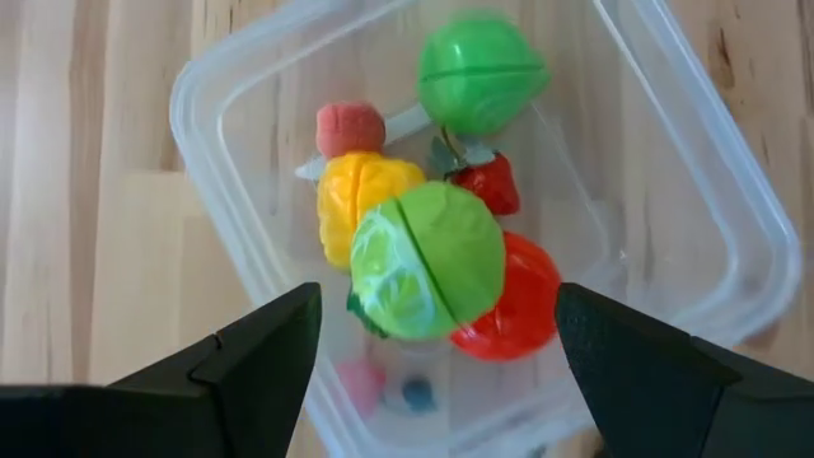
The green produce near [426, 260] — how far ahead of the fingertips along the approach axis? 12mm
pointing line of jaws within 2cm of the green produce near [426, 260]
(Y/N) Y
